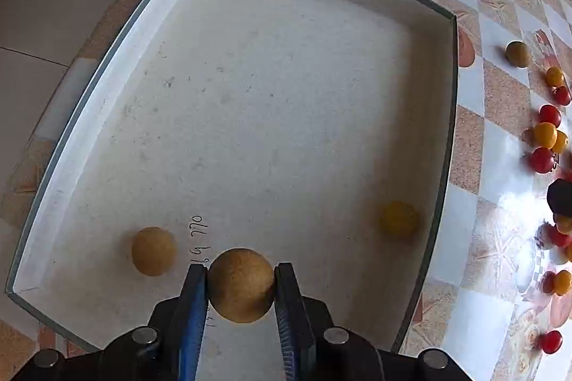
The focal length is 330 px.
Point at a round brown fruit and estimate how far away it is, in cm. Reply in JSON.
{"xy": [241, 293], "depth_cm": 10.3}
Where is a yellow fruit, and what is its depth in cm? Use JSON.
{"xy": [399, 218], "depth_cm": 17.2}
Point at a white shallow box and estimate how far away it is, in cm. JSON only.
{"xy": [292, 82], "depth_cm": 20.5}
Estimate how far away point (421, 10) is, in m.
0.198
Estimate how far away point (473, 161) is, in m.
0.198
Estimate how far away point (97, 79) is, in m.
0.175
